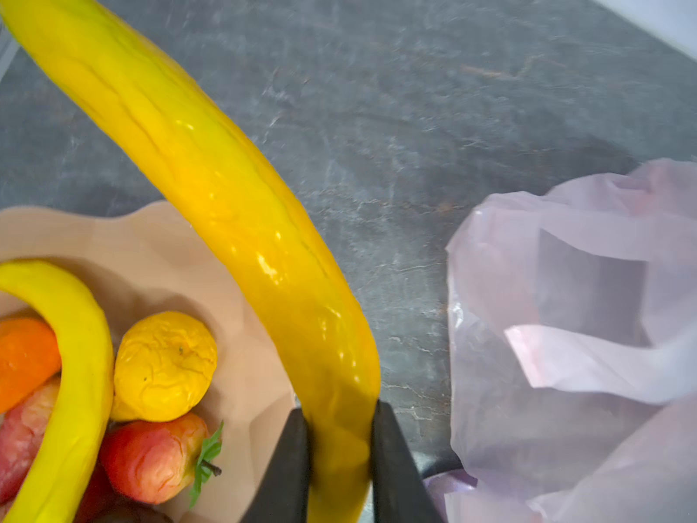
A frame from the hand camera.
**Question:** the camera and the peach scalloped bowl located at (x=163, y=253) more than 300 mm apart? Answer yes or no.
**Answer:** No.

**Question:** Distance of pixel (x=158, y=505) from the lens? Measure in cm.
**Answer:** ~19.7 cm.

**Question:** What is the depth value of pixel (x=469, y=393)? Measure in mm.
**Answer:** ~306 mm.

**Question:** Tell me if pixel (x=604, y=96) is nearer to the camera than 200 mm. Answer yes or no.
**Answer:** No.

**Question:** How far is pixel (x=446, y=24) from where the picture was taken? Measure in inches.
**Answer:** ~14.2 in.

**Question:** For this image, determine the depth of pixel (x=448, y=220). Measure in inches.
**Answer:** ~12.8 in.

